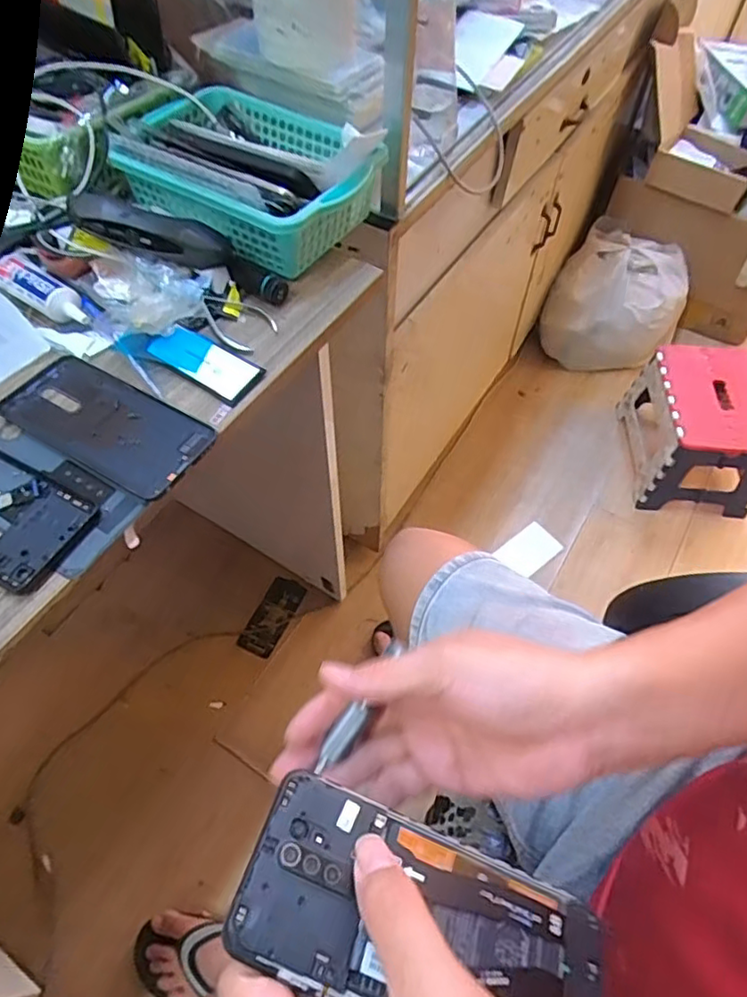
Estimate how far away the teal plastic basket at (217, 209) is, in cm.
57.6
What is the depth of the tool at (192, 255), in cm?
52.5
